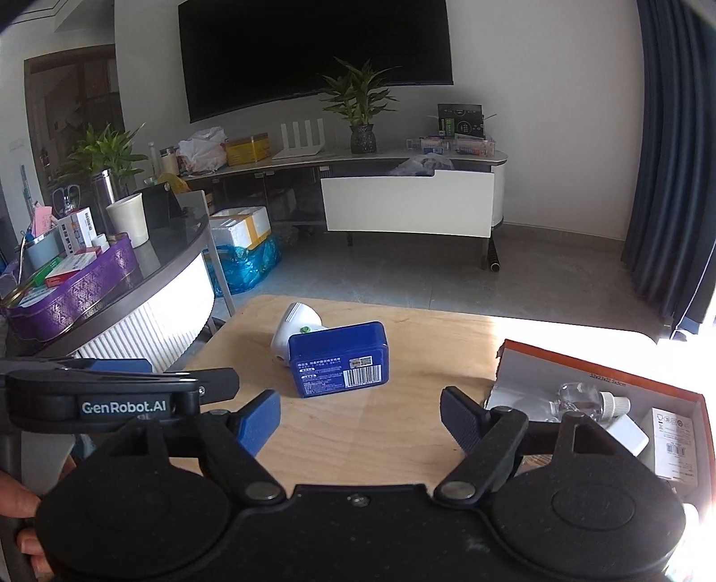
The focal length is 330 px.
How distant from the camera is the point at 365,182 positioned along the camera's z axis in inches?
42.66

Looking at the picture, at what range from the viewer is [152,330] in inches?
21.38

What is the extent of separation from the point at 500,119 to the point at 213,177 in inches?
52.04

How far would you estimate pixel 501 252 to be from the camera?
139.0cm

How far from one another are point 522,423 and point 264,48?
1781 millimetres

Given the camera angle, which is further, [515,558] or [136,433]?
[136,433]

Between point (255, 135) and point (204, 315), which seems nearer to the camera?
point (204, 315)

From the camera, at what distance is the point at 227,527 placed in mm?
45

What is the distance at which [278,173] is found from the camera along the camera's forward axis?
4.351 ft

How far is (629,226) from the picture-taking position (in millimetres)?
1134

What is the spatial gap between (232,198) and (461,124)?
1069mm

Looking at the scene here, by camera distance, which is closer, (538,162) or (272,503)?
(272,503)

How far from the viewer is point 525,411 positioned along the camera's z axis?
0.892 feet

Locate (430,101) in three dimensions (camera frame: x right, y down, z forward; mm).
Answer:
(308, -938, 1229)

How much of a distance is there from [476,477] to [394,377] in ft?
0.902

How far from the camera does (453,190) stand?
1.022 m

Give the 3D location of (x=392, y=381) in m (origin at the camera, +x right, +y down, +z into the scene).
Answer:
(0.032, 0.067, 0.329)

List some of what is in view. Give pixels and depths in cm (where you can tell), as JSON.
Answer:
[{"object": "clear dropper bottle", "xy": [586, 398]}, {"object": "orange-rimmed tray", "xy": [595, 371], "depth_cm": 24.4}, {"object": "box", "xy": [339, 365], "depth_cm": 29.8}, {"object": "white charger", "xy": [627, 432], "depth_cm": 20.2}, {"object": "small white carton", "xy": [675, 440]}]
